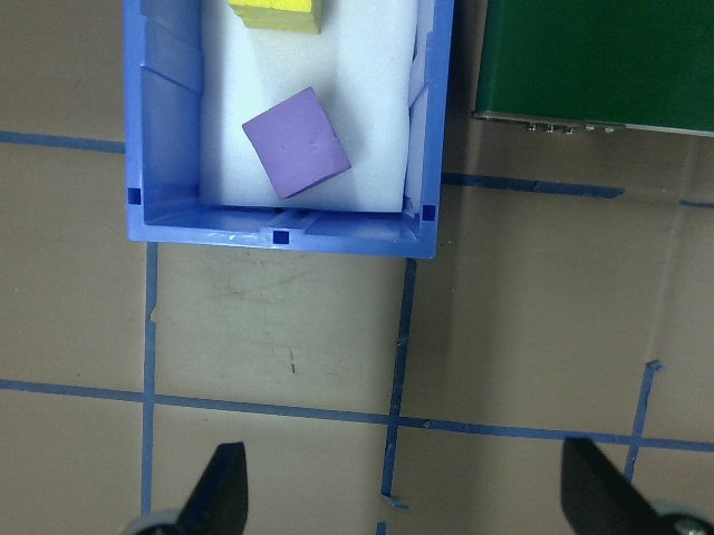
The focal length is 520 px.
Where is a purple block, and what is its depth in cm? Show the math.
Location: (296, 144)
Edges: (277, 106), (316, 184)
Span in pixels = sqrt((316 - 277)^2 + (184 - 106)^2) = 87 px
Actual span: about 6.2 cm
Distance from the camera = focal length * actual span / span in pixels = 520 * 6.2 / 87 = 37.1 cm
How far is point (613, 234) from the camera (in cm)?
46.8
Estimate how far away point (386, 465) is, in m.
0.514
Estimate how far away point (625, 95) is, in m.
0.382
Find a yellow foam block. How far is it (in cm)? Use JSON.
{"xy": [293, 17], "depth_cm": 36.7}
